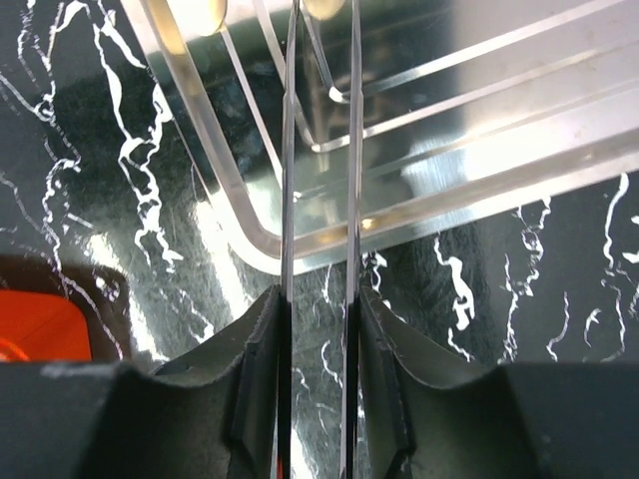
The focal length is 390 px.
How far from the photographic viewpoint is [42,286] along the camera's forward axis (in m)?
0.27

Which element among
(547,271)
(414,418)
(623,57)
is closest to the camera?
(414,418)

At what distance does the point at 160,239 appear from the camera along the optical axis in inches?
9.91

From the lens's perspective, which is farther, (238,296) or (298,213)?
(238,296)

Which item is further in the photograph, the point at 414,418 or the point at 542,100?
the point at 542,100

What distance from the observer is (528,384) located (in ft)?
0.11

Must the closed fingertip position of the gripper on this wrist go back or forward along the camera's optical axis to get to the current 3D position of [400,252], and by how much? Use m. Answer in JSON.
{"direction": "forward", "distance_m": 0.097}

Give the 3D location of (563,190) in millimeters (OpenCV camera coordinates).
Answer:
(134, -30, 217)

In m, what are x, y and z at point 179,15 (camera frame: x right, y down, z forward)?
(-0.076, -0.120, 0.203)

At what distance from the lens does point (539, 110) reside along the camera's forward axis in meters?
0.21

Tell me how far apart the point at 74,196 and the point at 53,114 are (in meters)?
0.05

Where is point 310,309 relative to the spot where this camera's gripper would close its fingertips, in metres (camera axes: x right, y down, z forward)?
(-0.007, 0.025, 0.114)

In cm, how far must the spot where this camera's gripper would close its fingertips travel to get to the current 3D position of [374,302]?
3.3

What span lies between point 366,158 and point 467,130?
58mm

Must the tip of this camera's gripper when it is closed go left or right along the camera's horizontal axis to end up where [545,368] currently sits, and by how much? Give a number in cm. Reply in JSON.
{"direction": "right", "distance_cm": 2.1}

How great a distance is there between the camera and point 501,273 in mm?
247

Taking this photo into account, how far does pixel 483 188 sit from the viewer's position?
0.22 m

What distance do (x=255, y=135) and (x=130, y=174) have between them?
3.26 inches

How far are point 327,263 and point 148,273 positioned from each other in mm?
122

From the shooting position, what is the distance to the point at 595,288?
0.25 m

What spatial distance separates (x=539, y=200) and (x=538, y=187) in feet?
0.05

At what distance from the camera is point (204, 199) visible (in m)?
0.24

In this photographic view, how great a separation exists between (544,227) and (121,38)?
266 millimetres

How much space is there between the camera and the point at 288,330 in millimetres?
140

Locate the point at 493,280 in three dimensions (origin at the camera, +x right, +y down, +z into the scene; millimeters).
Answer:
(109, 24, 248)

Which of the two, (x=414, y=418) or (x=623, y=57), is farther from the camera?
(x=623, y=57)

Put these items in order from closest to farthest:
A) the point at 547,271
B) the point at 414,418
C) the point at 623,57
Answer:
the point at 414,418
the point at 623,57
the point at 547,271
